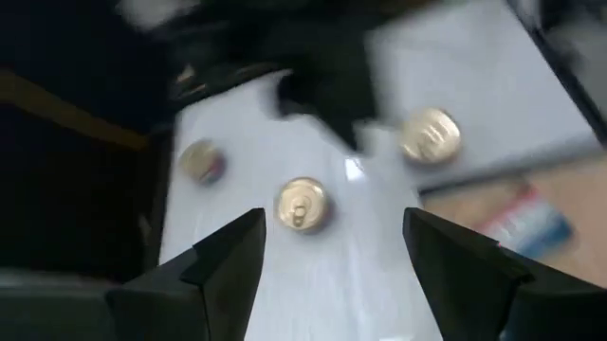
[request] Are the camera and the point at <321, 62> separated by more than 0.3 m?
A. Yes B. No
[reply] B.
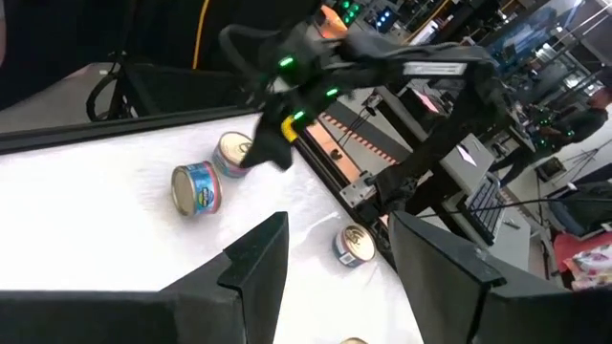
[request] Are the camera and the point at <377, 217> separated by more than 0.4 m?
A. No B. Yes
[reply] B.
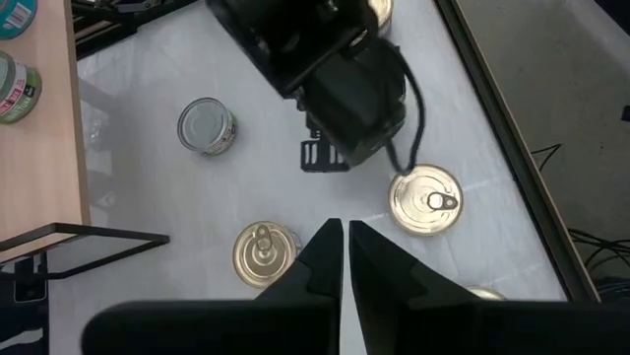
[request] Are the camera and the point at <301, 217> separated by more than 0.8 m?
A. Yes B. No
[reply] B.
